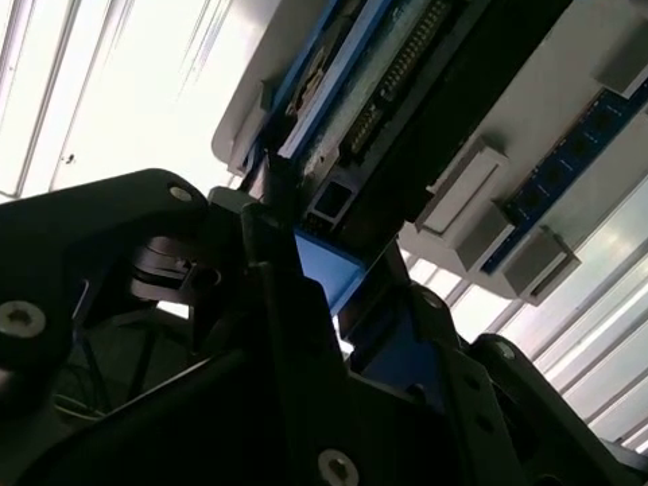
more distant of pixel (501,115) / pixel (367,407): pixel (501,115)
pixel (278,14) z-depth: 24 cm
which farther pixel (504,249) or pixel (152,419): pixel (504,249)
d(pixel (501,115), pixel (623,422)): 28 cm
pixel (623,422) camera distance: 41 cm
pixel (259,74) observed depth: 25 cm
